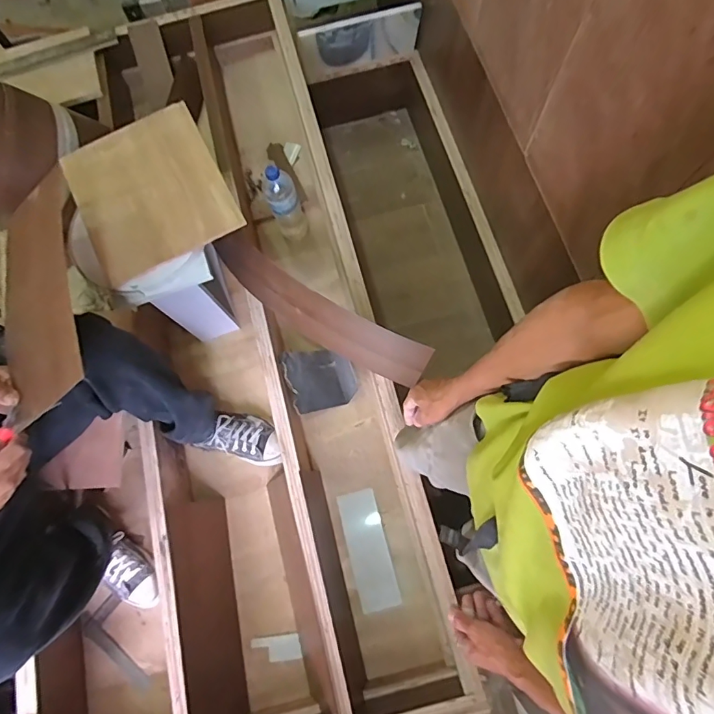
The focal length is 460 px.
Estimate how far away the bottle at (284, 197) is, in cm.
118.6
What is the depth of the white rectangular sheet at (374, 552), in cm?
108.4
